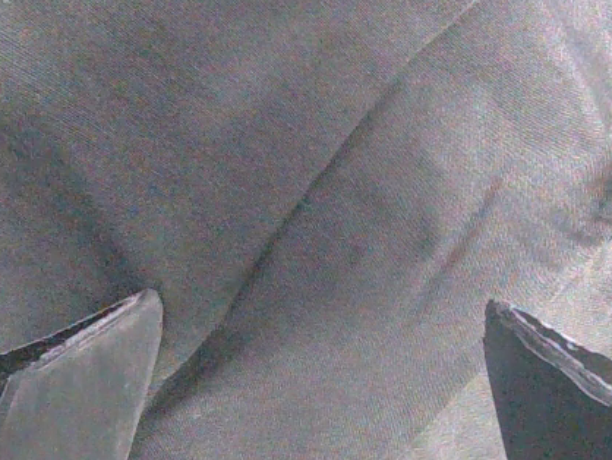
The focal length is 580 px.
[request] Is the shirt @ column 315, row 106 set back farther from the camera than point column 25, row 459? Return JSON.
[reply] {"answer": true}
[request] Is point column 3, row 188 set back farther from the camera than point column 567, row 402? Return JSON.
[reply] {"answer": true}
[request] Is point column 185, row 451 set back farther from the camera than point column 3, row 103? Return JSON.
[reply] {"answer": true}
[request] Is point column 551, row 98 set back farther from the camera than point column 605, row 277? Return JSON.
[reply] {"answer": false}
